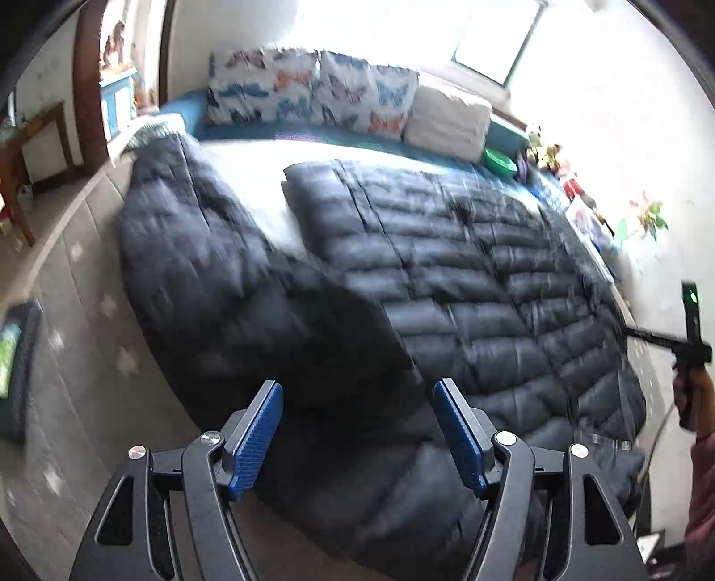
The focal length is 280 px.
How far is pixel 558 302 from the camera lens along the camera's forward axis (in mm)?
322

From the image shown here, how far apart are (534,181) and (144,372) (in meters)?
2.575

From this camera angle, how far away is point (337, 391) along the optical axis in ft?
0.488

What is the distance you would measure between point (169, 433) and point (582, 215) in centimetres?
219.1

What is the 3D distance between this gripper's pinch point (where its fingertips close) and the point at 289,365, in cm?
4.0

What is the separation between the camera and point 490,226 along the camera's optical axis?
38.1cm

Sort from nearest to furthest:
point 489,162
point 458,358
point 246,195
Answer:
point 458,358 → point 246,195 → point 489,162

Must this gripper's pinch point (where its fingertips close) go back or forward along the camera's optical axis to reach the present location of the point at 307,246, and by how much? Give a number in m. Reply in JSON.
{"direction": "forward", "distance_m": 0.144}

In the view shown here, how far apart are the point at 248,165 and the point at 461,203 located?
359 mm

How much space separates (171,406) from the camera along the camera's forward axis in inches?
6.57

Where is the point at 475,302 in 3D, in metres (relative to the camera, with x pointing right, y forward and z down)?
(0.122, 0.272, -0.007)

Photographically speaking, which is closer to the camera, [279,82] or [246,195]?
[246,195]

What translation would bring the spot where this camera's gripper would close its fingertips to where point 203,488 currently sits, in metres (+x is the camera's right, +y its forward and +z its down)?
(-0.038, -0.082, 0.009)

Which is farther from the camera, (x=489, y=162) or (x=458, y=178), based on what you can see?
(x=489, y=162)

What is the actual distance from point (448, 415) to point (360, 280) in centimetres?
16.8

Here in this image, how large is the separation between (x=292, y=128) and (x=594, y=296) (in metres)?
1.691

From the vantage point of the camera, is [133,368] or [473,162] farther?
[473,162]

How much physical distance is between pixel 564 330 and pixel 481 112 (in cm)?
203.4

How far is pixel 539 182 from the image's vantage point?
5.661 feet

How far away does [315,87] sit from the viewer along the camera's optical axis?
124.4 centimetres

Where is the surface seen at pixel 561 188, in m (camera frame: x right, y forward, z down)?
(1.581, 1.536, -0.940)

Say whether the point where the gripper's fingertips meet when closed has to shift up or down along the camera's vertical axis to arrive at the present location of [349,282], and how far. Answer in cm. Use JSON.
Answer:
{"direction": "up", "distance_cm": 5.8}

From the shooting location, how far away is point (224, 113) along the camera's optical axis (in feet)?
3.910

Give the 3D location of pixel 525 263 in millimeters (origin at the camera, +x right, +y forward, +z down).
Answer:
(248, 350, -68)

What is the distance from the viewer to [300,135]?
4.277ft

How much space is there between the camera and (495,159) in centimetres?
170.1

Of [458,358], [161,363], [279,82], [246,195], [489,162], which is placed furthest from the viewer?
[489,162]
